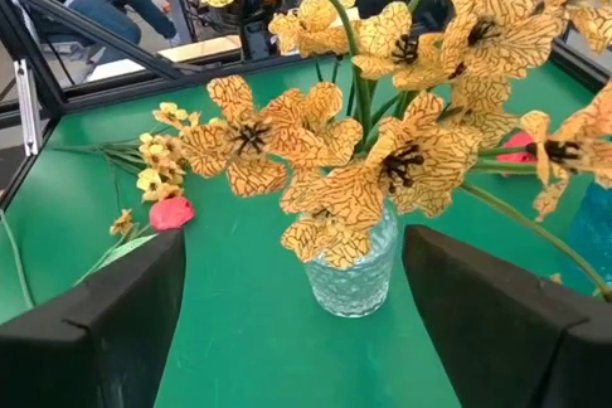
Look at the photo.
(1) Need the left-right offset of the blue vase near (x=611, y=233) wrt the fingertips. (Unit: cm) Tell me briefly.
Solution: Close to 23.1 centimetres right.
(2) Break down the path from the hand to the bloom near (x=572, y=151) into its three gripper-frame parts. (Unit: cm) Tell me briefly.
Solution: 6.2 centimetres right, 2.9 centimetres up and 0.9 centimetres back, gripper frame.
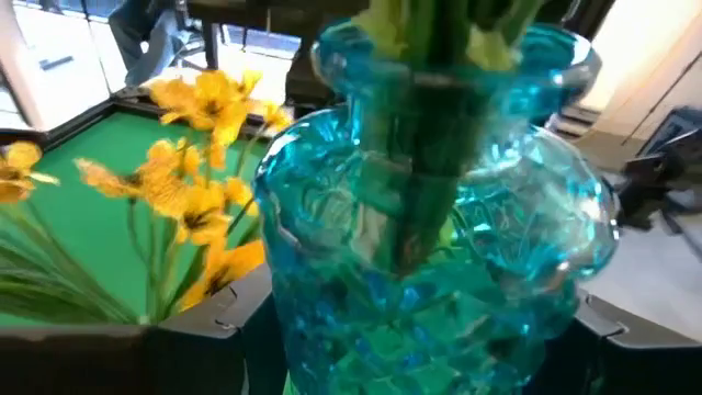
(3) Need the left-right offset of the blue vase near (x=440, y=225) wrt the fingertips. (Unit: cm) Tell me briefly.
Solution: Close to 0.4 centimetres right.
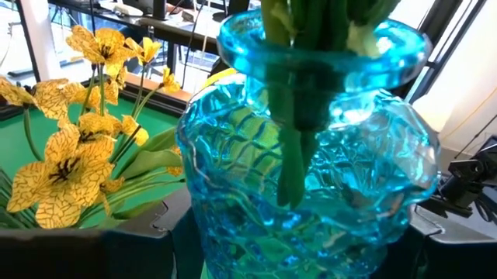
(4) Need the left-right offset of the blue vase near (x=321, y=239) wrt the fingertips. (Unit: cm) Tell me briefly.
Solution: Close to 0.7 centimetres right.
